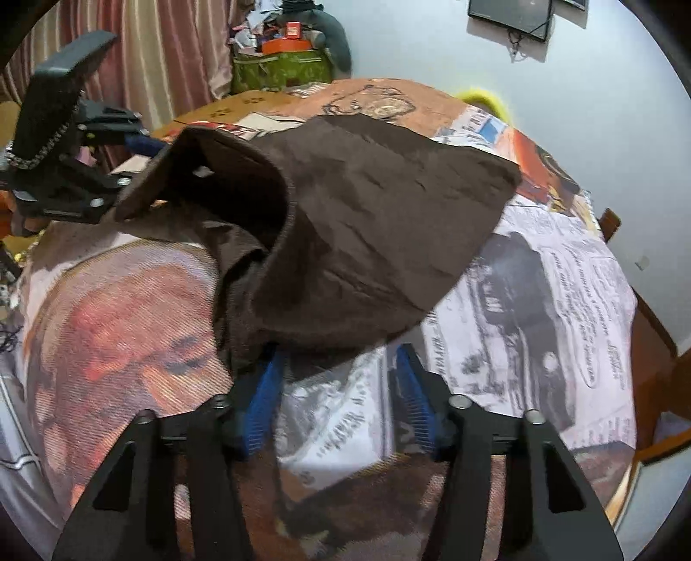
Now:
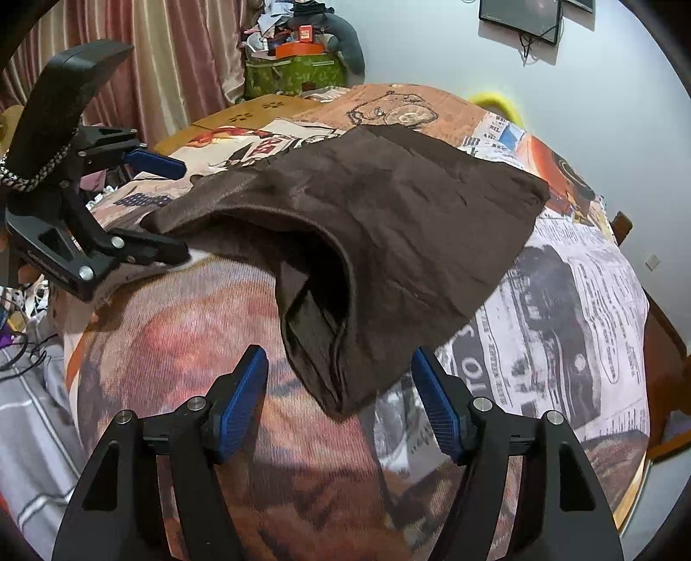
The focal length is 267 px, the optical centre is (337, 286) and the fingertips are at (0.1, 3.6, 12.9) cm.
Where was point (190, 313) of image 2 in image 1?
[112, 293]
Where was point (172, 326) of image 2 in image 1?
[96, 304]
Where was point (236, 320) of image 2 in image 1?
[150, 300]
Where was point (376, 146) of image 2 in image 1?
[332, 135]
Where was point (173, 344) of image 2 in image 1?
[95, 321]
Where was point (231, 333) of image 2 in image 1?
[142, 312]
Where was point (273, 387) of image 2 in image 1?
[170, 364]
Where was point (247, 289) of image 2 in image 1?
[164, 272]
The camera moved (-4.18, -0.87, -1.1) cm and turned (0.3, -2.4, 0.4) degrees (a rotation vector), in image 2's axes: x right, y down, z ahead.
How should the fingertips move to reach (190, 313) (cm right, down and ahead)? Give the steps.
Same point in image 1: (112, 293)
Lens distortion: too large to triangulate
Estimated depth ≈ 12.3 cm
Right of the camera ≈ -7.6 cm
Down from the camera ≈ 1.4 cm
From the fingertips = (right, down, depth) - fingertips = (-7.6, 1.4, 12.3) - (0.1, 3.6, 12.9) = (-7.7, -2.2, -0.6) cm
Is that point where the fingertips would close? no
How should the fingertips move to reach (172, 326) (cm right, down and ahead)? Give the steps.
Same point in image 1: (96, 304)
Lens distortion: too large to triangulate
Estimated depth ≈ 11.6 cm
Right of the camera ≈ -8.4 cm
Down from the camera ≈ 2.0 cm
From the fingertips = (right, down, depth) - fingertips = (-8.4, 2.0, 11.6) - (0.1, 3.6, 12.9) = (-8.5, -1.6, -1.3) cm
Is that point where the fingertips would close? no
